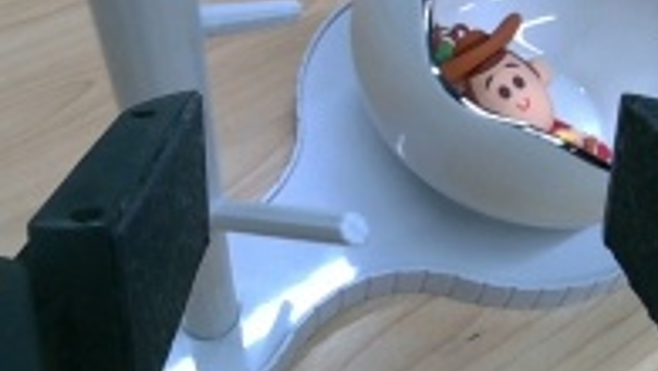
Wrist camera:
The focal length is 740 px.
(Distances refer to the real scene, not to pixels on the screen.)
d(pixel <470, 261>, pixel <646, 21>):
116mm
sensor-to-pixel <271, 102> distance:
313mm
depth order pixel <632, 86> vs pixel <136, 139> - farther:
Pixel <632, 86>
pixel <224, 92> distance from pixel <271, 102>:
21mm
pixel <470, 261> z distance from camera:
262mm
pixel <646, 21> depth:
276mm
